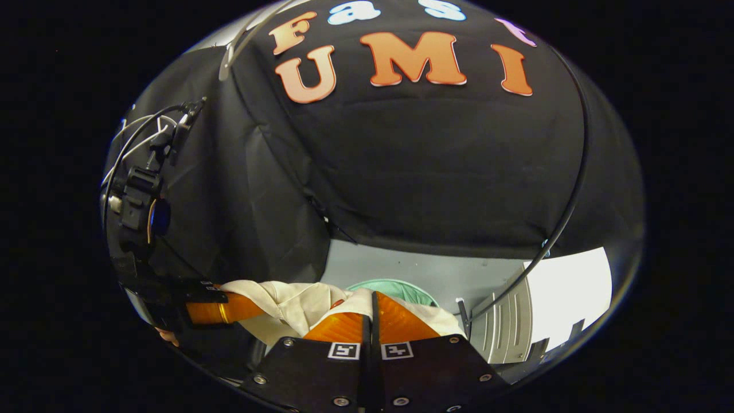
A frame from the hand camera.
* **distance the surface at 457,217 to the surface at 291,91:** 109.5 centimetres
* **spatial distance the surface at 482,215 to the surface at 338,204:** 80.1 centimetres
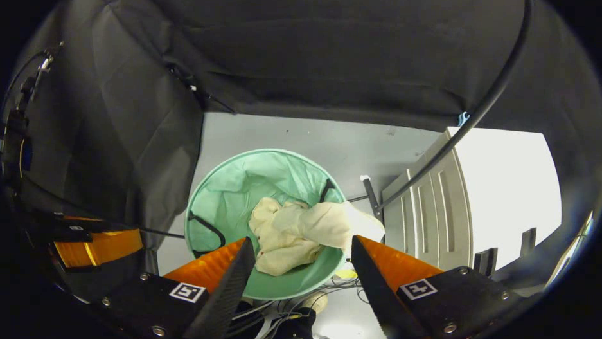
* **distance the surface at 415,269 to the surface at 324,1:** 74.8 centimetres
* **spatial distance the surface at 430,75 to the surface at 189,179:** 134.2 centimetres
